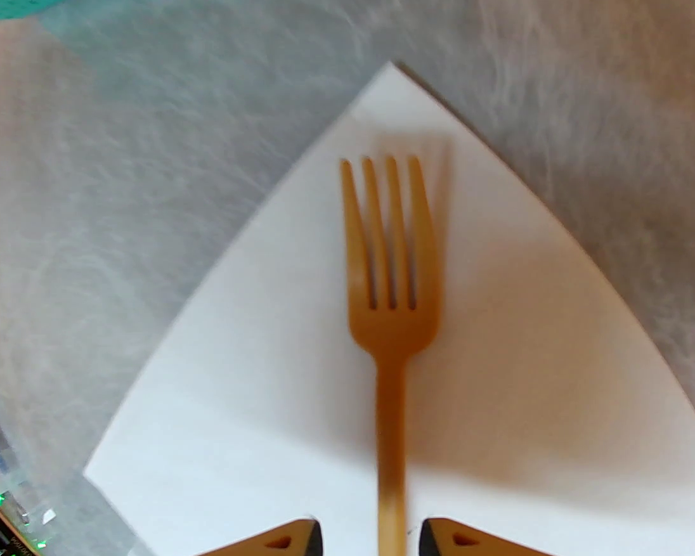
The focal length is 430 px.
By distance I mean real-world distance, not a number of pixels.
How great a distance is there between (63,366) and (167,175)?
0.325 ft

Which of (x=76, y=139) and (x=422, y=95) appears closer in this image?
(x=422, y=95)

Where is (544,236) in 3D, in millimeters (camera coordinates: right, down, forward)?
(48, -11, 97)

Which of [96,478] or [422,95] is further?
[96,478]

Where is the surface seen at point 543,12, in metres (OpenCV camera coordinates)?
(0.053, -0.075, 0.089)

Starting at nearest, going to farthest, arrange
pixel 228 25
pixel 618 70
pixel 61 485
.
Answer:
pixel 618 70 < pixel 228 25 < pixel 61 485

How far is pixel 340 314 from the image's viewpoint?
11.2 cm

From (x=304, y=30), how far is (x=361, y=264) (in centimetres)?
7.2

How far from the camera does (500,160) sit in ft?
0.322

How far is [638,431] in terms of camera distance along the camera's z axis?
9.3cm

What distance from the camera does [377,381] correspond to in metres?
0.108

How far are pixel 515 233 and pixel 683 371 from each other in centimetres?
6.4

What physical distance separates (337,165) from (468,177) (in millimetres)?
34

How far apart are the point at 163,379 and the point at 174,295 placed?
3.0 centimetres

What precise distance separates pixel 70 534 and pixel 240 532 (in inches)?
5.72

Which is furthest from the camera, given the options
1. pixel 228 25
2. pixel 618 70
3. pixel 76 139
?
pixel 76 139

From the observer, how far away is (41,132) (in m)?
0.143

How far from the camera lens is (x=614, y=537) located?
0.313 feet

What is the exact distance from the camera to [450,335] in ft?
0.345

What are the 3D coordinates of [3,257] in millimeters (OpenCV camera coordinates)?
(-175, -15, 159)

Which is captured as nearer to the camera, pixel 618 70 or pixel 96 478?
pixel 618 70

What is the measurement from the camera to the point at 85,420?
0.149m

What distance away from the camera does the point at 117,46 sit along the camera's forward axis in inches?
5.02
